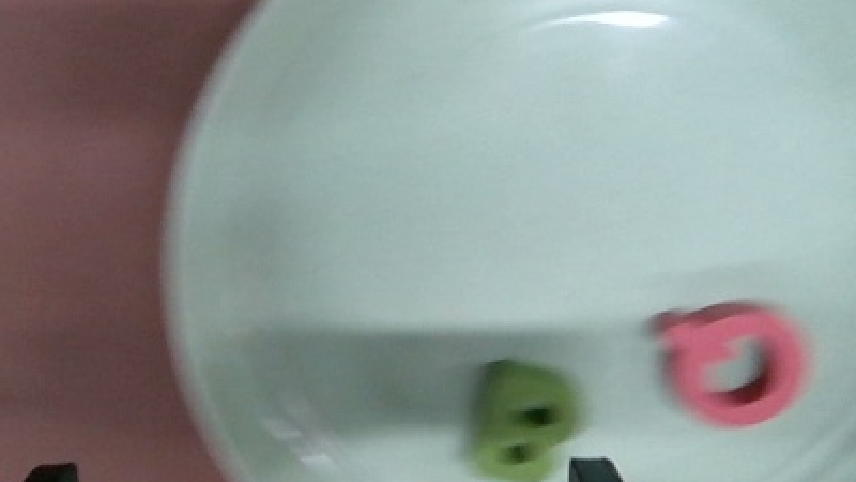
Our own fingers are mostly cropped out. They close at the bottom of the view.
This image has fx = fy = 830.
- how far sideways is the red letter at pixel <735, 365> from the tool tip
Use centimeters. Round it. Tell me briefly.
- About 10 cm right.
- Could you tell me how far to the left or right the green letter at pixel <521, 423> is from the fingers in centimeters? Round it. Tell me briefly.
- 5 cm right, roughly.
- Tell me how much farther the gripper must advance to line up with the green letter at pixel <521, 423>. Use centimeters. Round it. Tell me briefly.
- Still 4 cm.
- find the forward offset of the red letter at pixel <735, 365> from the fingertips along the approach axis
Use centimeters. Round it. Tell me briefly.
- Around 4 cm to go.
